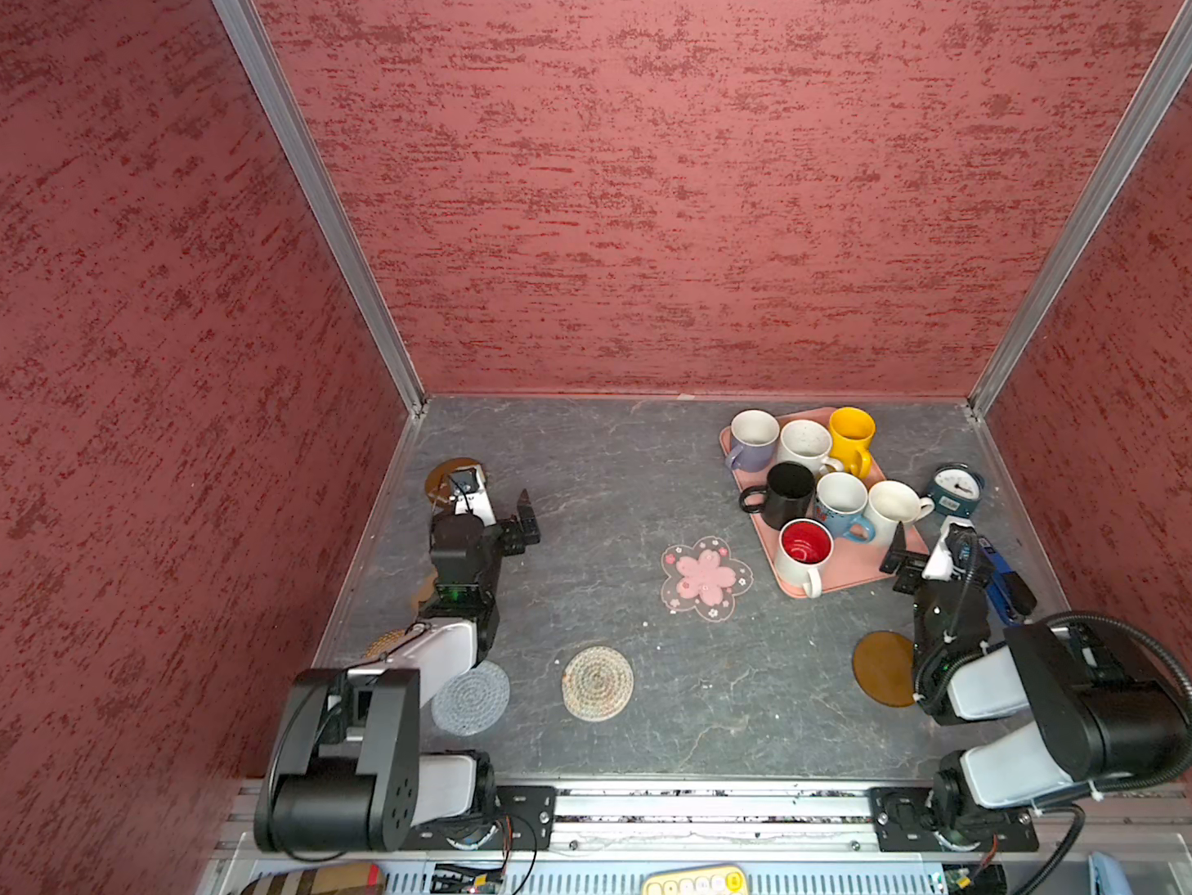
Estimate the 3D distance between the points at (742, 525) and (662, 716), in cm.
34.9
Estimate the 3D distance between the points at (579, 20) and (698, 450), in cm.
70.1
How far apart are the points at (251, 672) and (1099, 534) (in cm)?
125.5
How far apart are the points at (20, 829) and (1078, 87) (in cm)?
142.6
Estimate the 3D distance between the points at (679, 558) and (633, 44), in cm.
74.6
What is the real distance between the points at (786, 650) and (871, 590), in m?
0.181
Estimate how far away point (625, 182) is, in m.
0.904
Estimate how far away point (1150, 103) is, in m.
0.801
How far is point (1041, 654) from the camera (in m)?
0.502
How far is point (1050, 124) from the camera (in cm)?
84.7
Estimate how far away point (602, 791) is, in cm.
79.5
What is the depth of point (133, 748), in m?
0.630
